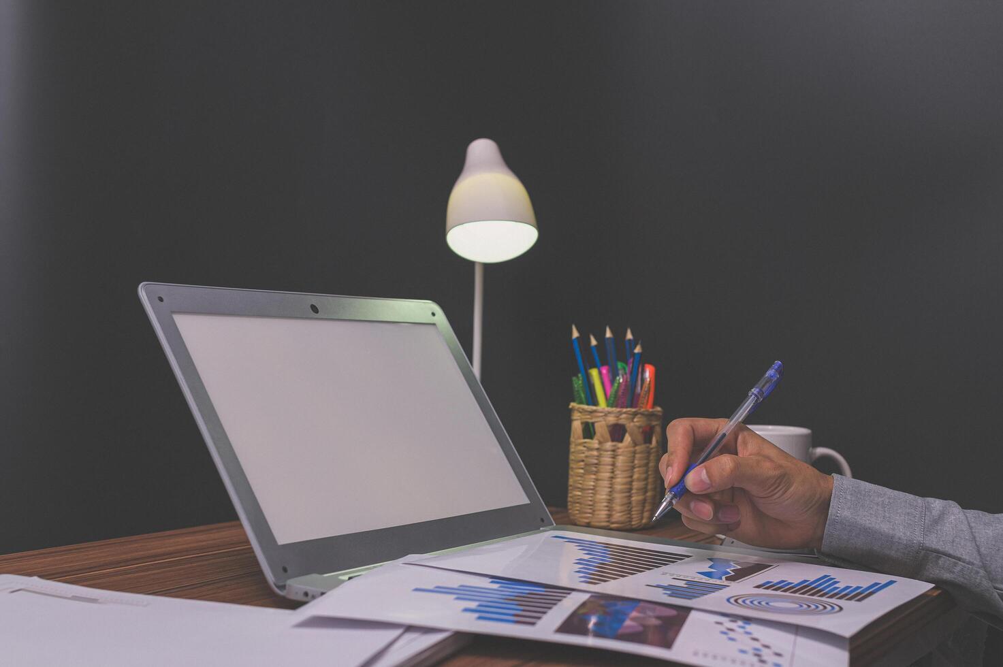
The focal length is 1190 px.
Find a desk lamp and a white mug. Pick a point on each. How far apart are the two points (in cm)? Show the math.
Desk lamp: pixel (487, 222), depth ≈ 97.3 cm
White mug: pixel (801, 446), depth ≈ 87.9 cm
Offset in the image plane ≈ 29.1 cm
Depth offset = 97.3 − 87.9 = 9.4 cm
Distance = √(offset in the image plane² + depth offset²) = √(29.1² + 9.4²) = 30.6 cm
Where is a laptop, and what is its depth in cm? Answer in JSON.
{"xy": [344, 431], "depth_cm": 75.0}
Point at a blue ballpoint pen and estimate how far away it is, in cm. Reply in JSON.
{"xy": [725, 431], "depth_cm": 75.4}
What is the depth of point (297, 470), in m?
0.71
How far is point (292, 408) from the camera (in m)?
0.73
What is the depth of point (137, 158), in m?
0.92
